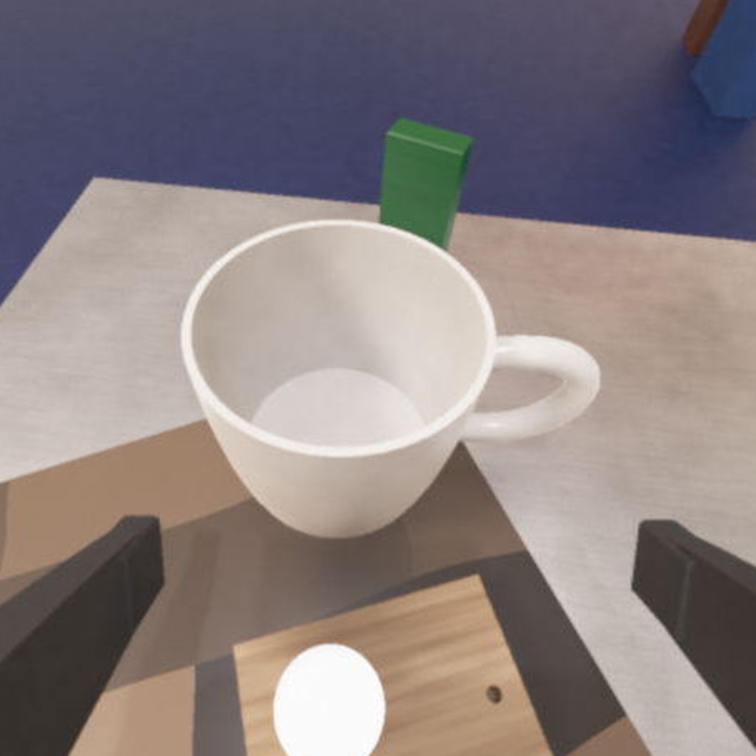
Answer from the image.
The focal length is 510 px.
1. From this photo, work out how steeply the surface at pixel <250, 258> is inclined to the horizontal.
89 degrees
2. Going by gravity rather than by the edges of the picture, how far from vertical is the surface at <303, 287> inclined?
2 degrees
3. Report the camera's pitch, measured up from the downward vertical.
36 degrees
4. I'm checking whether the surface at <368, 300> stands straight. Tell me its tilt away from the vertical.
3 degrees
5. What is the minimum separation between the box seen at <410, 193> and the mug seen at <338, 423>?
2.9 inches
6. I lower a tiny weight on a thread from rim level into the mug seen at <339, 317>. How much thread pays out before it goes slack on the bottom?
2.7 inches
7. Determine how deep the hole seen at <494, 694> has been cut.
0.3 inches
